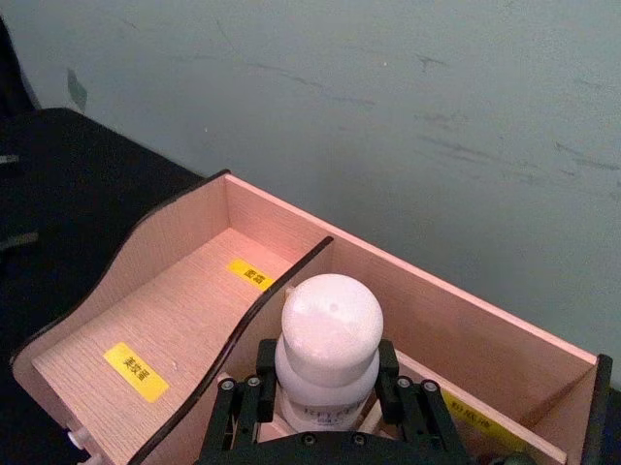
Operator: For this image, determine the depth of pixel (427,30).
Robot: 27.4 centimeters
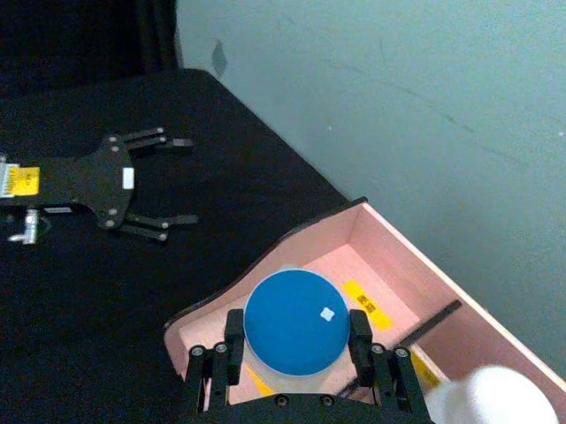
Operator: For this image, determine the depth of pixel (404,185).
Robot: 41.3 centimeters
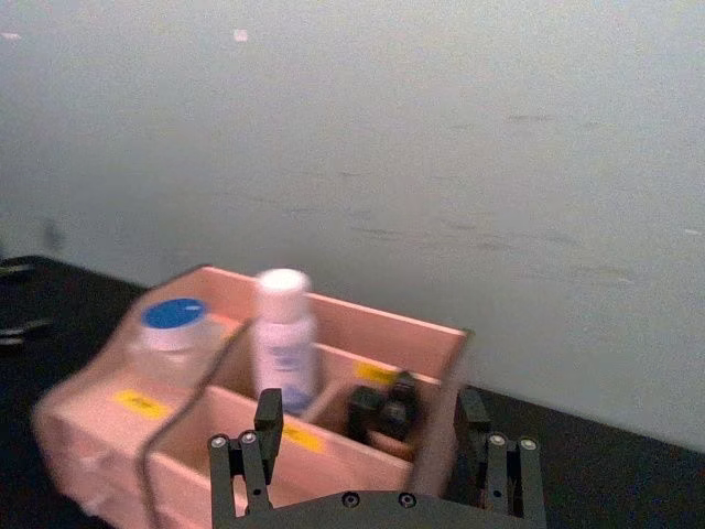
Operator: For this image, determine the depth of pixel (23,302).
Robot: 65.6 centimeters
